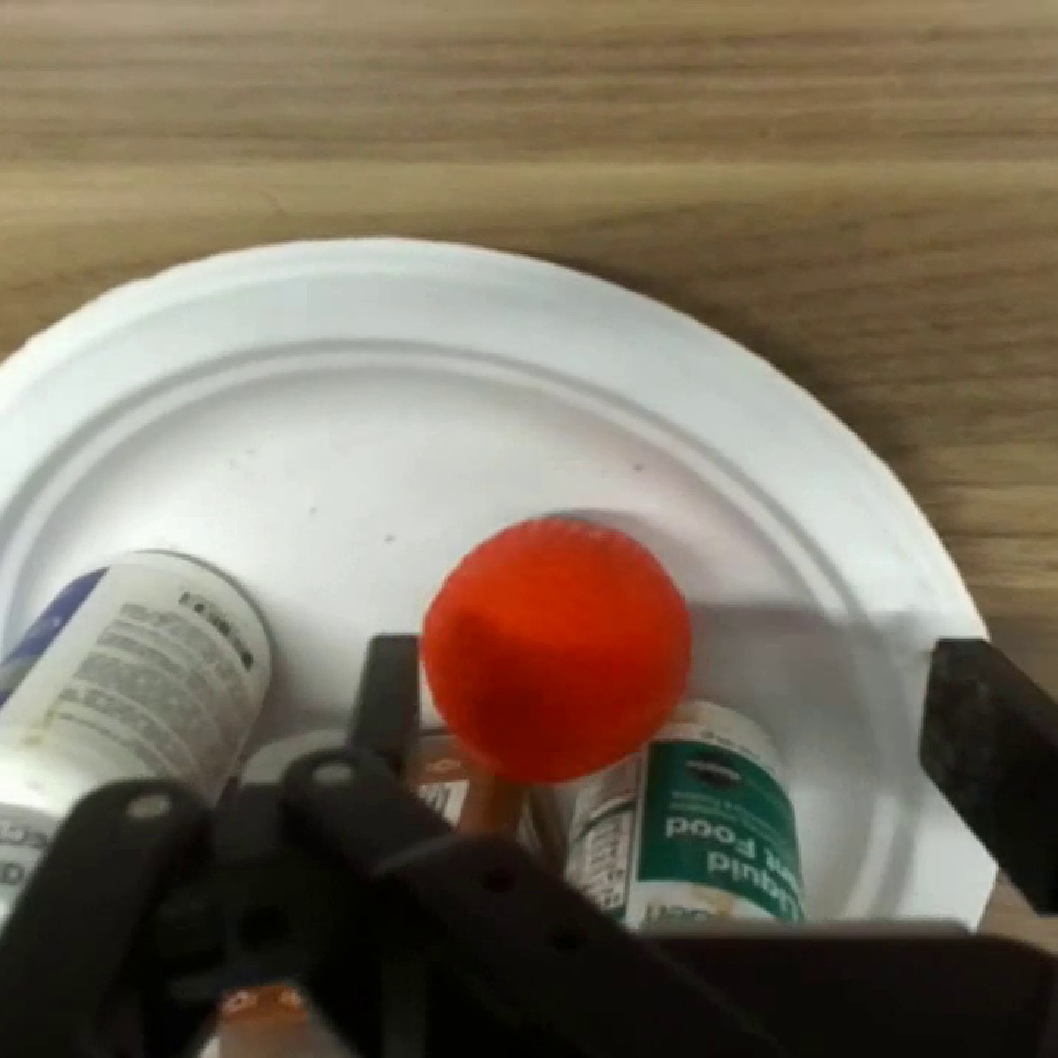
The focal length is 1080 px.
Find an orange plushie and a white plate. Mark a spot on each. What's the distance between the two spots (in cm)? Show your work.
Orange plushie: pixel (553, 637), depth ~ 17.0 cm
White plate: pixel (312, 406), depth ~ 19.2 cm
Gap in the image plane ~ 5.7 cm
Depth gap = 19.2 - 17.0 = 2.2 cm
Straight-line distance = sqrt(gap in the image plane**2 + depth gap**2) = sqrt(5.7**2 + 2.2**2) = 6.1 cm
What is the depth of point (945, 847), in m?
0.20
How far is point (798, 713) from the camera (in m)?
0.20
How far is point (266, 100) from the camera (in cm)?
17.4
